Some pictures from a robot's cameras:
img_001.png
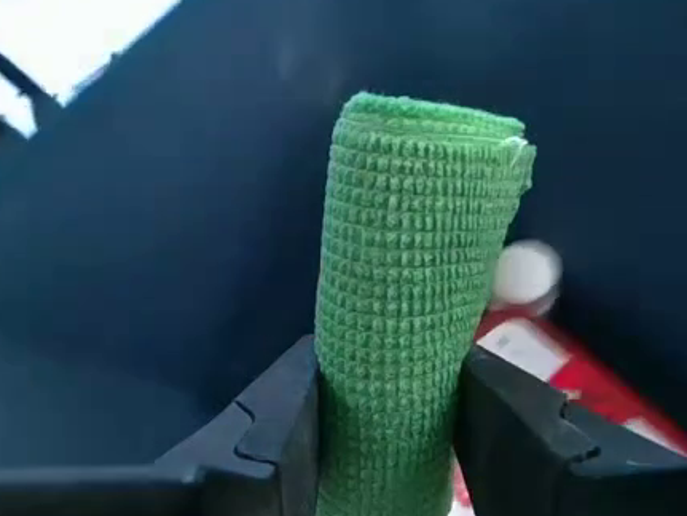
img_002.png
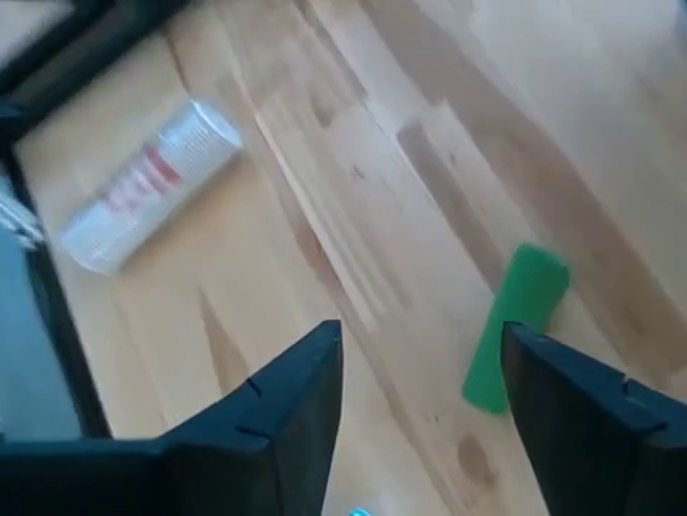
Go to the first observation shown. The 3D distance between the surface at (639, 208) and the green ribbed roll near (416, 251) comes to 7.2 inches.
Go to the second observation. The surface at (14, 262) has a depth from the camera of 18.0 inches.
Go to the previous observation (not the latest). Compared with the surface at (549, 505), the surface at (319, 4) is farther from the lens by 6.2 inches.
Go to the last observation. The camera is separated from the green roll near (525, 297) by 10.5 inches.
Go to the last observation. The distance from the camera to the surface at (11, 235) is 18.2 inches.
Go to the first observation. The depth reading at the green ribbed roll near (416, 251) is 3.3 inches.
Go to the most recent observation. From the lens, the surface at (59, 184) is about 18.1 inches away.
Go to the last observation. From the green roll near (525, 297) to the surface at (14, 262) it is 17.9 inches.
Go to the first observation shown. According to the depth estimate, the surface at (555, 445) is 2.4 inches from the camera.
